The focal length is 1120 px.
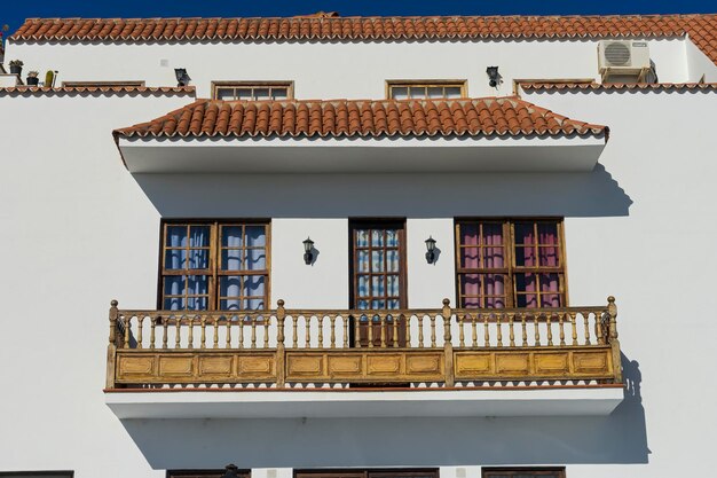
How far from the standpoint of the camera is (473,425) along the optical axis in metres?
14.6

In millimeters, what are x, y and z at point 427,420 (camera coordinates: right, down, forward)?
(902, 2357, 14625)

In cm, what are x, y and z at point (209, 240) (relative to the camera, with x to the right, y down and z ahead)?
(-205, 2, 1537)

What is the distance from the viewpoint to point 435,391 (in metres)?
13.9

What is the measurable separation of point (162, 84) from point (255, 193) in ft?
12.8

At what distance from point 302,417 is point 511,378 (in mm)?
2742

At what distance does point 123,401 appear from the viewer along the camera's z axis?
13812 mm

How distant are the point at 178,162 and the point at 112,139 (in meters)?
1.16

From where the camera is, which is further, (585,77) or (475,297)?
(585,77)

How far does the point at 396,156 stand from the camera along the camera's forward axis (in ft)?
49.1

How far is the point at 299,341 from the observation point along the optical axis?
579 inches

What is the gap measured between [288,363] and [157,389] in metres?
1.64

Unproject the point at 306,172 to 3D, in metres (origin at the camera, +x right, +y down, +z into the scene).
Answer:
(-0.72, -0.92, 15.55)

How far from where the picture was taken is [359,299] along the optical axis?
50.3ft

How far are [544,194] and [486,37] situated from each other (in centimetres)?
393

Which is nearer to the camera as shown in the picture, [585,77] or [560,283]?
[560,283]

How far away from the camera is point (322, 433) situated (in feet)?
47.6

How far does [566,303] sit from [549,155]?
201 cm

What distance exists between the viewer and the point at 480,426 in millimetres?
14602

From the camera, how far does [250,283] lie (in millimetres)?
15305
